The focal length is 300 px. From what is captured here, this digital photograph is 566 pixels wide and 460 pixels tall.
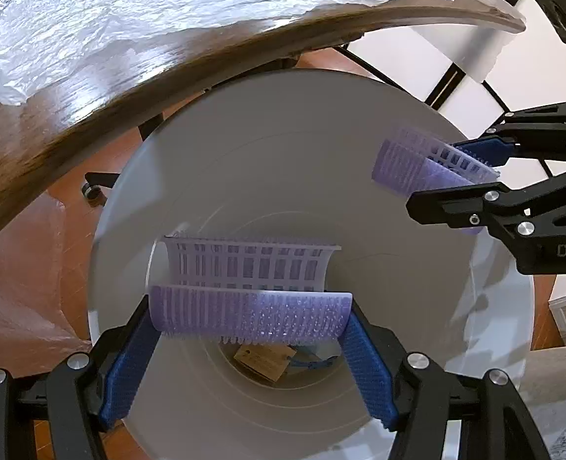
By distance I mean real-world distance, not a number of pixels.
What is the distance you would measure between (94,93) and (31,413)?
0.287 ft

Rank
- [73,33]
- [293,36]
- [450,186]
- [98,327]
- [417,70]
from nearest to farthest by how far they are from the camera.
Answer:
[73,33] → [293,36] → [98,327] → [450,186] → [417,70]

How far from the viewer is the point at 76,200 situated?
79.1 centimetres

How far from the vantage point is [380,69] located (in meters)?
1.170

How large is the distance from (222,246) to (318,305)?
4.0 cm

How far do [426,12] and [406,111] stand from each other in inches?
3.43

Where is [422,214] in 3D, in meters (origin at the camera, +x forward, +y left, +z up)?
(0.142, -0.070, 0.007)

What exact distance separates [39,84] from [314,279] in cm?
11.3

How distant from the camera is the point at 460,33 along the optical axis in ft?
1.021

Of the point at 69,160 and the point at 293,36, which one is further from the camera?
the point at 293,36

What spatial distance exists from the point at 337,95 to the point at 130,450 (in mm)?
878

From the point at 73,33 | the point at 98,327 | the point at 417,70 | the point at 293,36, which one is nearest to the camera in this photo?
the point at 73,33

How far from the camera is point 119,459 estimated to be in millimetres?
545

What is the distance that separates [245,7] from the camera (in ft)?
0.252

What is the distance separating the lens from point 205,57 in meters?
0.069

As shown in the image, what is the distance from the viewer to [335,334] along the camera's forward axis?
0.322 feet

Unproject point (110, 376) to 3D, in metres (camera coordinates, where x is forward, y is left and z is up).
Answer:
(0.063, 0.044, -0.039)

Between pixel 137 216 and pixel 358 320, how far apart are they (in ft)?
0.373

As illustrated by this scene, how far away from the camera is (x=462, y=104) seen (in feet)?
3.228

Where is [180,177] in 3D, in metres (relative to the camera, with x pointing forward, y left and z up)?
(0.158, 0.056, 0.029)

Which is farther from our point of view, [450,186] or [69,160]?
[450,186]

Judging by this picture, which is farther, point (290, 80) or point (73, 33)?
point (290, 80)

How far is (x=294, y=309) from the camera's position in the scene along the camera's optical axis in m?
0.095
